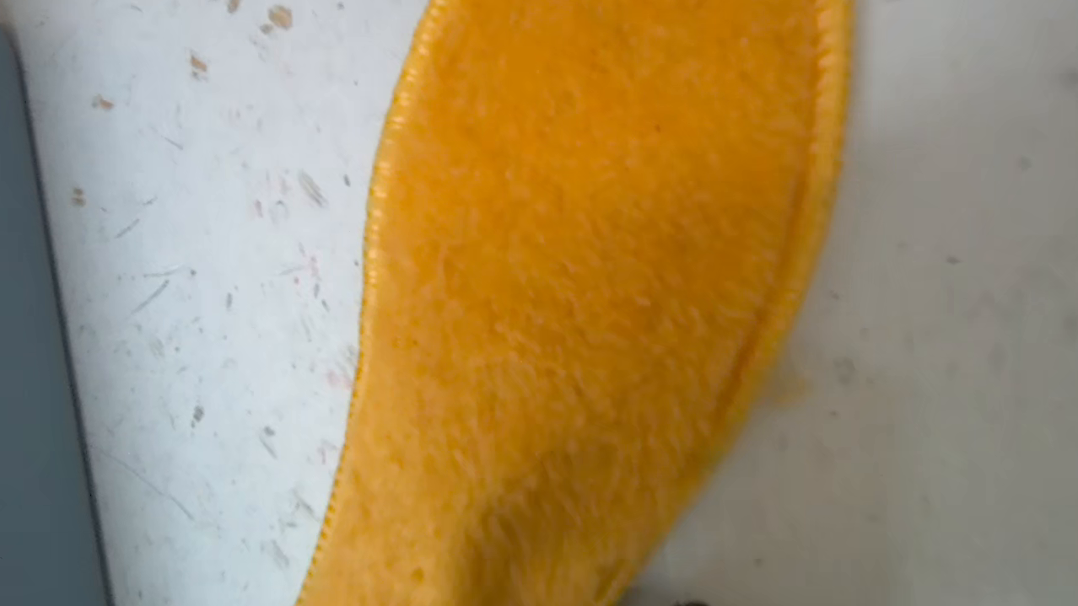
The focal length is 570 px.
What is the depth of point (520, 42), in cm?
10.0
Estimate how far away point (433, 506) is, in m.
0.11
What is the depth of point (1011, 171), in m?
0.08
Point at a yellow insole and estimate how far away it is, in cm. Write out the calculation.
Pixel: (606, 173)
Opposite edges: (365, 293), (755, 389)
Apparent span = √((755 - 365)² + (389 - 293)²) = 402 px
Actual span ≈ 7.4 cm
Depth = focal length · actual span / apparent span = 570 · 7.4 / 402 = 10.5 cm
